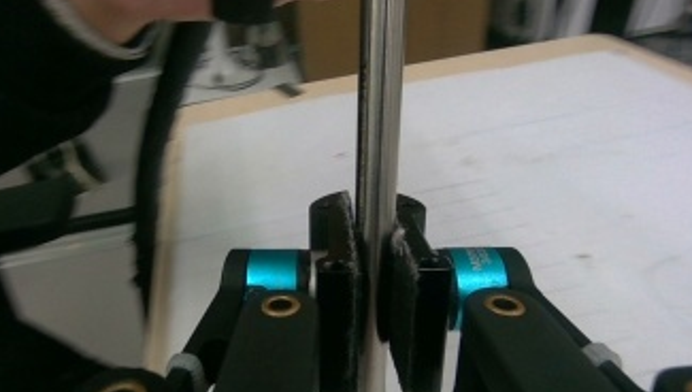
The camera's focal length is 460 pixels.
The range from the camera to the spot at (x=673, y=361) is 0.233m.
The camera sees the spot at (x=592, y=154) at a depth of 0.391m.
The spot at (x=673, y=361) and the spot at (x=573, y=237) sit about 0.095m from each other.
